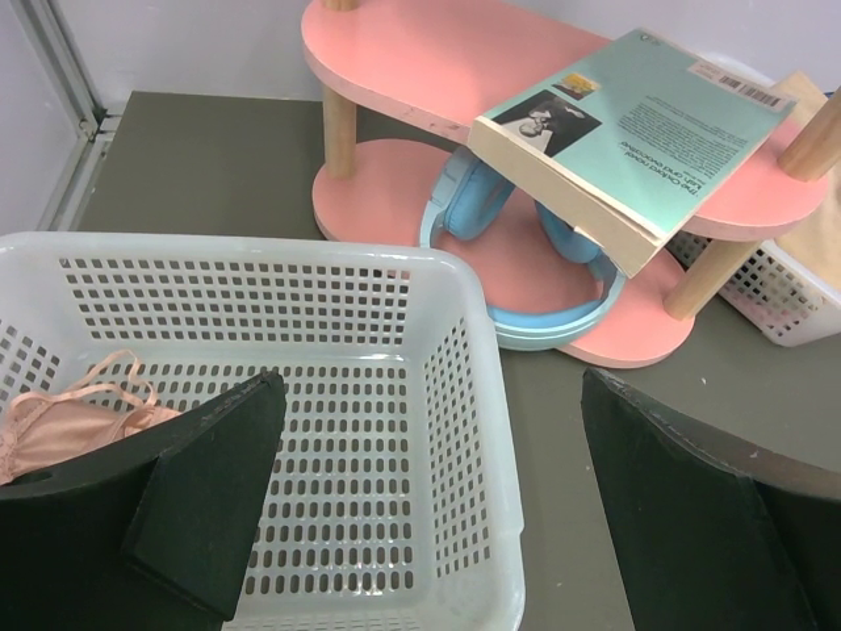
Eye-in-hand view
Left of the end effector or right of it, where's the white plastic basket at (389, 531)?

left

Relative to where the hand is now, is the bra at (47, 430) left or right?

left

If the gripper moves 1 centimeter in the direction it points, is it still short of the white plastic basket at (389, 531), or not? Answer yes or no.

Yes

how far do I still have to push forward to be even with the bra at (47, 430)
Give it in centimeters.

7.2

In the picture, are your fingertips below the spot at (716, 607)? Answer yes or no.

No

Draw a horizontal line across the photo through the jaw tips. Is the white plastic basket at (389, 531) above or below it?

Below

